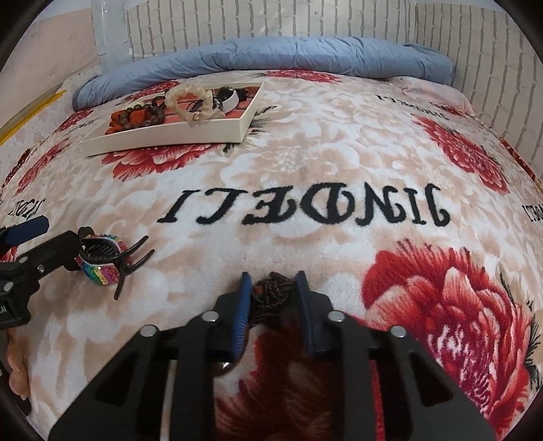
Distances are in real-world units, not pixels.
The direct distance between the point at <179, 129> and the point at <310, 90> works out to 313 mm.
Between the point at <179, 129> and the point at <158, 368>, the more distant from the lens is the point at <179, 129>.
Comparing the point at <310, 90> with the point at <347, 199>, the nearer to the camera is the point at <347, 199>.
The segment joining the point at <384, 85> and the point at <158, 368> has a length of 924 mm.
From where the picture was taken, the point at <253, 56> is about 630 mm away.
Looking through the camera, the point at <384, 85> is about 595 mm away.
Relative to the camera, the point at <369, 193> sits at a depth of 179 mm.
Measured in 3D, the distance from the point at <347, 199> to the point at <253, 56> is 794 mm.
